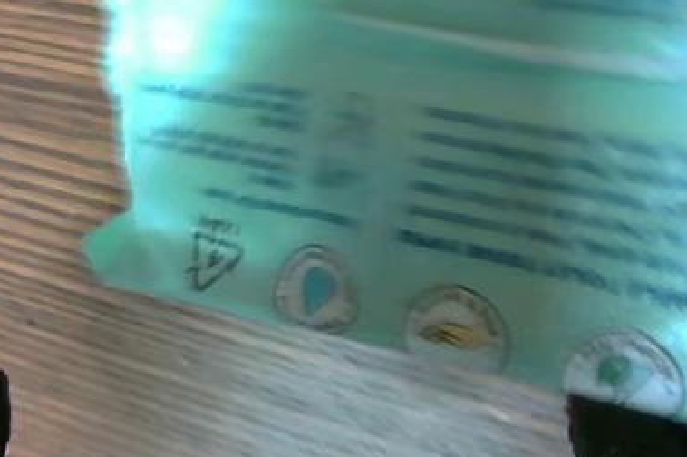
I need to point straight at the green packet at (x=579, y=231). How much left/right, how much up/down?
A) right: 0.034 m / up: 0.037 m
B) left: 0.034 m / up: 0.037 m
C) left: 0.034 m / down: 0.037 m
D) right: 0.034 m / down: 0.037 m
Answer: A
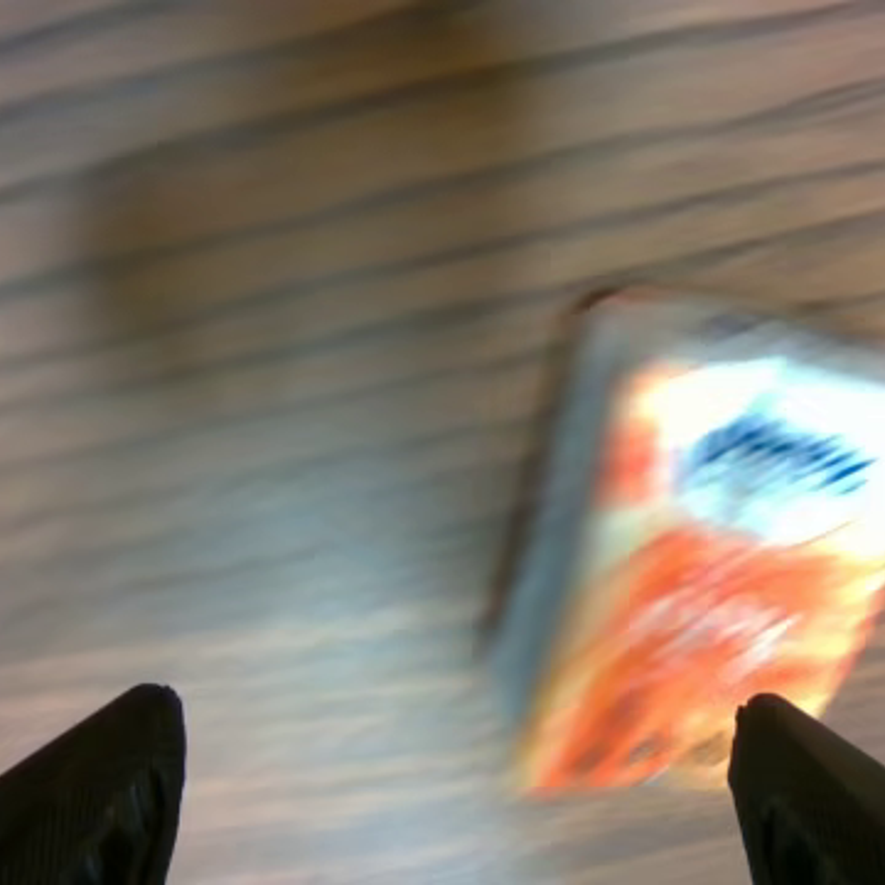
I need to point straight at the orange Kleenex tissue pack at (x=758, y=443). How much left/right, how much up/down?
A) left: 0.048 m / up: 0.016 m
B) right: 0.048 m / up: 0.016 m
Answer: B
